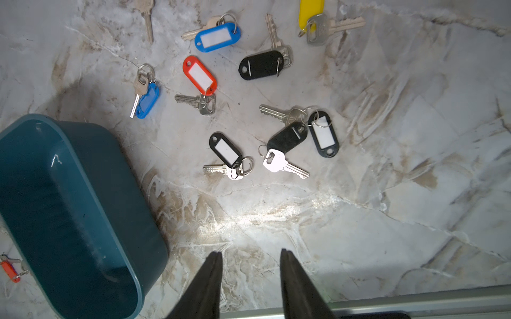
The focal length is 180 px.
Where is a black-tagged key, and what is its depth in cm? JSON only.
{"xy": [284, 141], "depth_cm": 19.8}
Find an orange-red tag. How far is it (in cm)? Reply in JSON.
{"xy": [196, 71], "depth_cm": 20.4}
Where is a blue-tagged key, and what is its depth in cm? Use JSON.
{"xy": [222, 36], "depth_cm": 18.6}
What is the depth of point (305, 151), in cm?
19.8
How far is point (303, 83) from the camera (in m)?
0.19
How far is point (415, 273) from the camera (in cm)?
19.8
